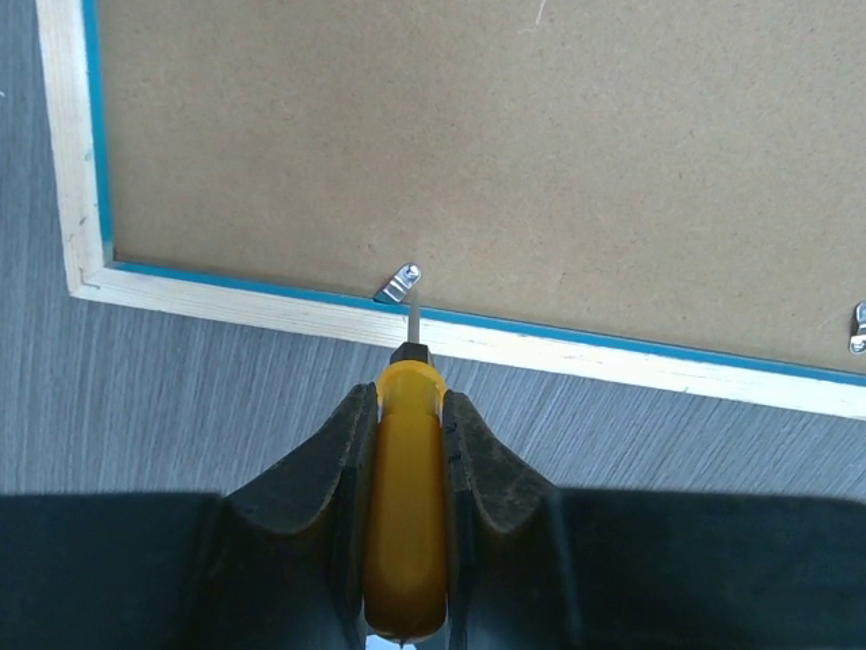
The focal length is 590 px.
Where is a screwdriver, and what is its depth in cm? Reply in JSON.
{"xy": [414, 463], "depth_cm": 9.4}
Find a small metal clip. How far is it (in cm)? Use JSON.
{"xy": [865, 328], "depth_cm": 23.1}
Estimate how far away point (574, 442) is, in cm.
26.6
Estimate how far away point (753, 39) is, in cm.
18.6
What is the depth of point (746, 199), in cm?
21.0
